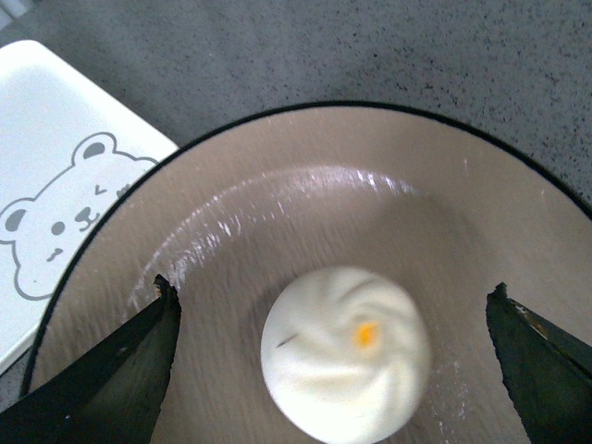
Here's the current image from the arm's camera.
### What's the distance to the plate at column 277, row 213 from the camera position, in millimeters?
The camera is 175 mm from the plate at column 277, row 213.

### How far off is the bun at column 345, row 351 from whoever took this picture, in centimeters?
Roughly 11.2 cm from the viewpoint.

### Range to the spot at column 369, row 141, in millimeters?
I'd estimate 164 mm.

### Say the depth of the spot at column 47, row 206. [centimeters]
Close to 25.1 cm.

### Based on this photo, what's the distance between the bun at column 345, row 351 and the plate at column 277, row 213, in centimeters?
8.1 cm or so.

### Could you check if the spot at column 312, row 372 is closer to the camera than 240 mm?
yes

